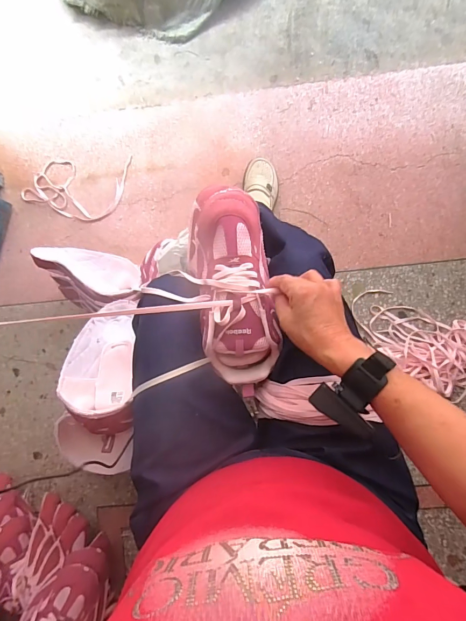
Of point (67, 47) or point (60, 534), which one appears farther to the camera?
point (67, 47)

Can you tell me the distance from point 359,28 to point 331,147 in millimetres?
429

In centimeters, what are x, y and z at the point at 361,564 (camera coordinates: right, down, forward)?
(7.8, 15.5, 21.8)

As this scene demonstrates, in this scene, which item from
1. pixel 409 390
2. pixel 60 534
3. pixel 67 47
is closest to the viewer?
pixel 409 390

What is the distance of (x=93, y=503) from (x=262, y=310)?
2.590 feet

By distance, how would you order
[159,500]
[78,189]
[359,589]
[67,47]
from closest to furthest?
[359,589] < [159,500] < [78,189] < [67,47]

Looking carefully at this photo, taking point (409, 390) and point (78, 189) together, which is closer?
point (409, 390)

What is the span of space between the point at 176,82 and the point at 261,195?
0.494 meters

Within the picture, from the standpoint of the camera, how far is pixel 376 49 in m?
1.045

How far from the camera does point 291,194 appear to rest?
954mm

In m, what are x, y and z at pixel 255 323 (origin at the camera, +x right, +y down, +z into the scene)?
(0.029, 0.017, 0.466)

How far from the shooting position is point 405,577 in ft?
0.686

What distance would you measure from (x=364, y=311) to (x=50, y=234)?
867 mm

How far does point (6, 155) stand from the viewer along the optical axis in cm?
102.9

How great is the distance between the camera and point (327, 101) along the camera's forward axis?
3.265 ft

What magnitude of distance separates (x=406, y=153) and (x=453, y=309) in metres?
0.435

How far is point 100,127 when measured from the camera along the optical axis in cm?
101.0

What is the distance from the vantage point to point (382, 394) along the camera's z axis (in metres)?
0.342

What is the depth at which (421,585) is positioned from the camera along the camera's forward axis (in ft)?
0.675

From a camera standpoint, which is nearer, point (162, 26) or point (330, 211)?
point (330, 211)

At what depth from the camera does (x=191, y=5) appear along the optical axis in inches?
41.90

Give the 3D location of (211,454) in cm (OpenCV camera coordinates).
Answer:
(-2.8, 18.7, 46.6)

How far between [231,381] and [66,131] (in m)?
0.931
